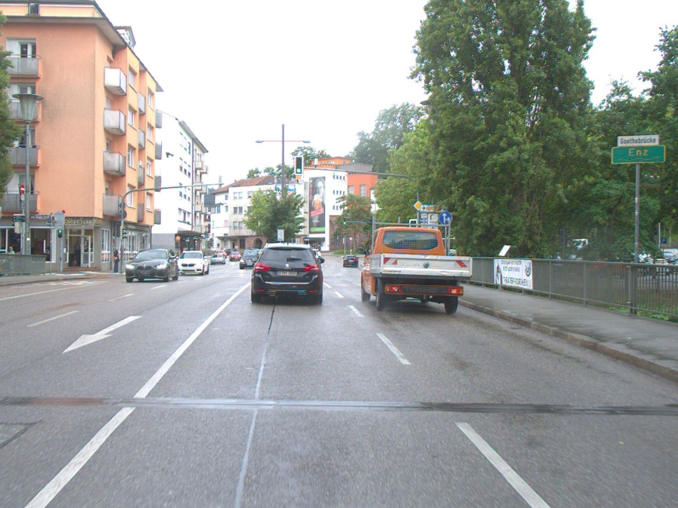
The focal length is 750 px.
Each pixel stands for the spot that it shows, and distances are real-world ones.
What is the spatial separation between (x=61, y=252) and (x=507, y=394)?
154 feet

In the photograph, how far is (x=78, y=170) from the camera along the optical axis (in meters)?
49.8

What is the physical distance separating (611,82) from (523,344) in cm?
3332

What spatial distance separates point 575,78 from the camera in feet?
127

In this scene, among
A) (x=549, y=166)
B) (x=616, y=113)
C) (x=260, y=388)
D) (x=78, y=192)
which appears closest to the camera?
(x=260, y=388)

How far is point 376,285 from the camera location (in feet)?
59.3

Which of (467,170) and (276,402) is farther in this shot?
(467,170)

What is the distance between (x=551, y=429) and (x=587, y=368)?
3.28 meters

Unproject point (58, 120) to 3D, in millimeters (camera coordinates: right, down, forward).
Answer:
(-18883, -8577, 49658)

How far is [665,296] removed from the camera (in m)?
14.3

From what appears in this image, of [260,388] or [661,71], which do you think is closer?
[260,388]

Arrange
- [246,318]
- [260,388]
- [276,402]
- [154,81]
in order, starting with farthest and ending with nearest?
[154,81]
[246,318]
[260,388]
[276,402]

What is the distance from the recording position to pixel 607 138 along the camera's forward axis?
39.0 m

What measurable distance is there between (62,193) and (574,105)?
3270 centimetres

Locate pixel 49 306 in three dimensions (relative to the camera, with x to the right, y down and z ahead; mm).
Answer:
(-6320, 1102, 16154)

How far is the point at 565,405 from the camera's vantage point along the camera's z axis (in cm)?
729

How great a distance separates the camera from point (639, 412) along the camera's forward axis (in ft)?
23.3

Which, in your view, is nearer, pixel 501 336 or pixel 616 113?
pixel 501 336

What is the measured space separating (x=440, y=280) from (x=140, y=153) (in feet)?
163

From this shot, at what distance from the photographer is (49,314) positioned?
567 inches

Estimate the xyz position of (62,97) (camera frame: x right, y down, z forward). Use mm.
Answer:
(-18577, -10019, 49625)

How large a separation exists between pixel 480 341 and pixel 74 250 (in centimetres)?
5141

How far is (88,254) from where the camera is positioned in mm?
51826
